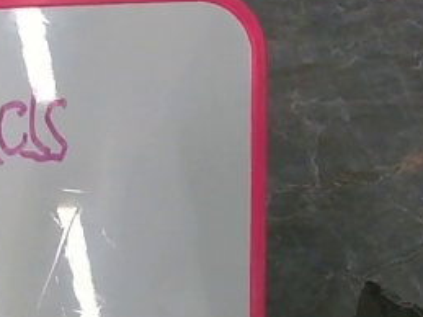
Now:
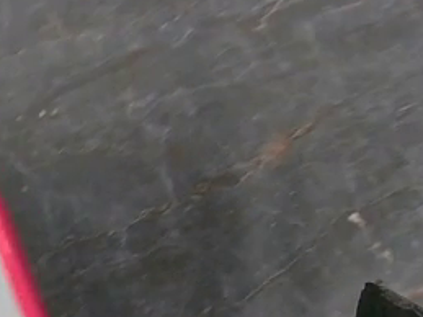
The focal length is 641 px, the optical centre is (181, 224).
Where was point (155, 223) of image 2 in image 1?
[298, 196]
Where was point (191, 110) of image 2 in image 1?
[347, 117]
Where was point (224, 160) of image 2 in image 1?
[368, 161]
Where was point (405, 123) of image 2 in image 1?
out of view
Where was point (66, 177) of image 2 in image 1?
hidden
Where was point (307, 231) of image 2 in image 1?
out of view
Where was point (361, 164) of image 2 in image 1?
out of view
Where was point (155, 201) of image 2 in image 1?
[301, 180]
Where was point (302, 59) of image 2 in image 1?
out of view
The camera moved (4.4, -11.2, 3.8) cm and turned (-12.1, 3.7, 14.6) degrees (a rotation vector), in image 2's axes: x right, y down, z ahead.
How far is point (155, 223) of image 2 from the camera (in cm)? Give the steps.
Match in image 1: (298, 196)
Lens distortion: small
Corrected for the turn = (298, 196) rotated by (12.1, -3.7, -14.6) degrees = (231, 35)
Disparity in y = 35 − 223 = -188 px
Pixels from centre = 35 − 224 = -189 px
Depth = (focal length × move down − pixels from centre × move ahead) / disparity = (641 × (-11.2) − (-189) × 3.8) / (-188) = (-7179.2 − (-718.2)) / (-188) = -6461 / (-188) = 34.4 cm
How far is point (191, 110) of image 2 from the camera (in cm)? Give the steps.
Match in image 1: (347, 117)
Lens distortion: small
Corrected for the turn = (347, 117) rotated by (12.1, -3.7, -14.6) degrees = (262, -62)
Disparity in y = -62 − 110 = -172 px
Pixels from centre = -62 − 224 = -286 px
Depth = (focal length × move down − pixels from centre × move ahead) / disparity = (641 × (-11.2) − (-286) × 3.8) / (-172) = (-7179.2 − (-1086.8)) / (-172) = -6092.4 / (-172) = 35.4 cm
